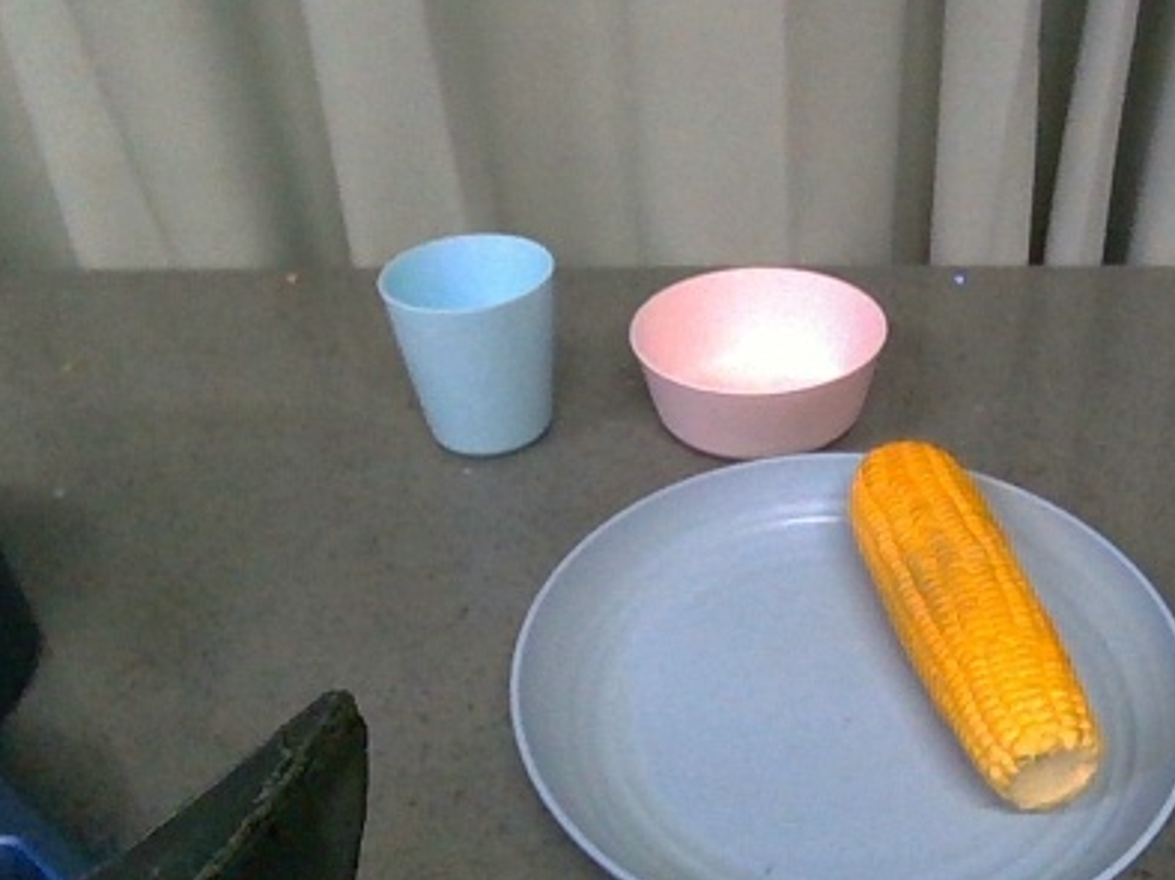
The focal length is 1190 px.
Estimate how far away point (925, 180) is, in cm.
71.7
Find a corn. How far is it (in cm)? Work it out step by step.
Position in the image: (967, 621)
Opposite edges: (907, 658), (1037, 591)
Apparent span = sqrt((1037 - 907)**2 + (658 - 591)**2) = 146 px
Actual span ~ 4.9 cm
Depth = focal length * actual span / apparent span = 1190 * 4.9 / 146 = 39.9 cm
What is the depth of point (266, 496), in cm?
53.2
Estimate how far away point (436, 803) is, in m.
0.385
